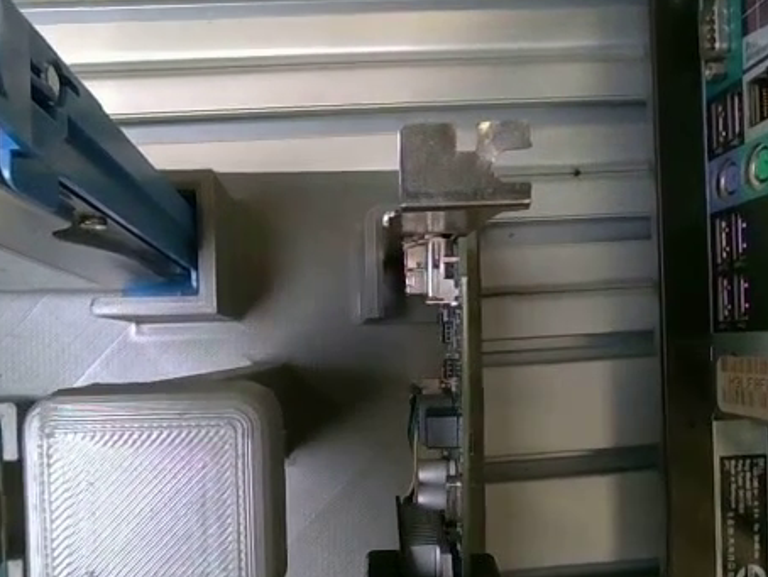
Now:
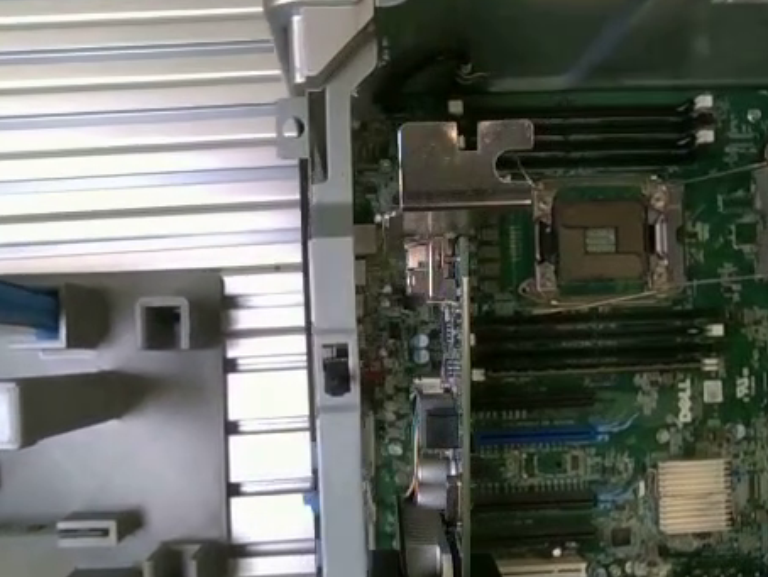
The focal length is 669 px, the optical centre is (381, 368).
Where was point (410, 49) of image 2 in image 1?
out of view
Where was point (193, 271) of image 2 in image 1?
hidden
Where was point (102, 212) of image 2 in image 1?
[253, 62]
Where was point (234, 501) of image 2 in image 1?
out of view
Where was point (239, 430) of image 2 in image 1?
[511, 475]
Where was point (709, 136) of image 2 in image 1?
out of view
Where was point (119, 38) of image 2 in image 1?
out of view
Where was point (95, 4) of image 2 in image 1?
out of view
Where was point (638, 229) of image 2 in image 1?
out of view
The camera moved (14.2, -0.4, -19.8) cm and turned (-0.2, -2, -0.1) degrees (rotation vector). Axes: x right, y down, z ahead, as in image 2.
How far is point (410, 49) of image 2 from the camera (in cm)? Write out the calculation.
Same point in image 1: out of view, so can't triangulate
Depth by eye ≈ 34.2 cm
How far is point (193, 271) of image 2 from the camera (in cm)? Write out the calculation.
Same point in image 1: hidden, so can't triangulate
Depth by eye ≈ 41.8 cm
